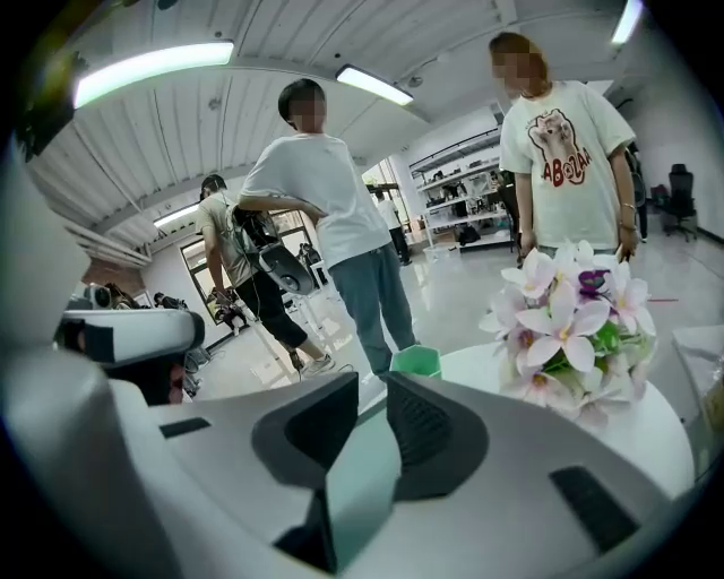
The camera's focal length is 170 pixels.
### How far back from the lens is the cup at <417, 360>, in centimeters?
Around 22 cm

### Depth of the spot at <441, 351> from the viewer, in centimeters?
Around 112 cm

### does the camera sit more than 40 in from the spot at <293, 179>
No

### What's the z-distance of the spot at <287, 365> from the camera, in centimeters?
Around 164 cm

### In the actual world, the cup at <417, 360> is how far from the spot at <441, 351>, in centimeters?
Around 107 cm

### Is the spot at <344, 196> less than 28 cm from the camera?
No

